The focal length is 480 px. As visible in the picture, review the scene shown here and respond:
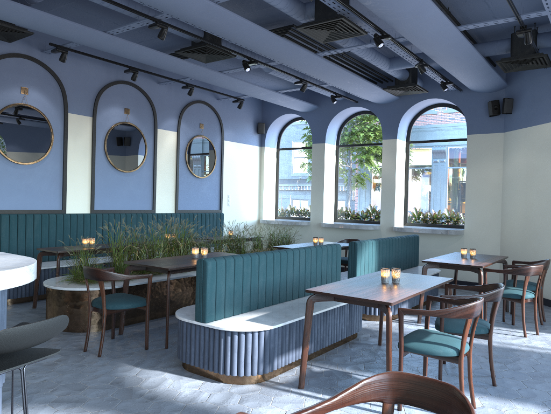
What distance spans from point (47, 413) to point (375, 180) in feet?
26.2

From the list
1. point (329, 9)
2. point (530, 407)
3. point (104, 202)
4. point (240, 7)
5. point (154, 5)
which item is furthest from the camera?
point (104, 202)

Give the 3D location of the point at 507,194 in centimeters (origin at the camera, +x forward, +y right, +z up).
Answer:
(793, 386, 20)

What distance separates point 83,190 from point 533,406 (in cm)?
658

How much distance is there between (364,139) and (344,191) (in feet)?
3.89

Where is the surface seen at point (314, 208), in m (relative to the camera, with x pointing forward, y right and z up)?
(10.27, 0.84, -0.04)

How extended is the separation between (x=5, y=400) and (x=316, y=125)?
26.5ft

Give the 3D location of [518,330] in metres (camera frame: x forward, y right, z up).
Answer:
(5.52, 2.81, -1.43)

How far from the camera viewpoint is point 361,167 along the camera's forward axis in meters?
10.2

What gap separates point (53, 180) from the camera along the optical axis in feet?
23.3

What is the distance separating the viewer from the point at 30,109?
6.79 m

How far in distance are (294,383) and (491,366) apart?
1568 millimetres

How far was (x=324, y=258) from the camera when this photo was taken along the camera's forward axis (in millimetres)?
5181

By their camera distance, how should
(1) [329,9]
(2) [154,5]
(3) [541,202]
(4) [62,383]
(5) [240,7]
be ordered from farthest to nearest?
(3) [541,202] > (5) [240,7] > (1) [329,9] > (2) [154,5] > (4) [62,383]

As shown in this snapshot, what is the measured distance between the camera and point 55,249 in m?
5.86

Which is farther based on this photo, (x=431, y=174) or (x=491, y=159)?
(x=431, y=174)

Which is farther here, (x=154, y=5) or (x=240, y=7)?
(x=240, y=7)

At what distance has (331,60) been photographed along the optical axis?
314 inches

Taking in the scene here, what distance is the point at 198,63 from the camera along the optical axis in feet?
28.7

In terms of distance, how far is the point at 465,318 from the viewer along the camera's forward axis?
3.14 meters

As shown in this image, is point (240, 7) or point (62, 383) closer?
point (62, 383)

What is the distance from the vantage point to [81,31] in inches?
229

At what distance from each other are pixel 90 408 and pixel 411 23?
4.74 metres
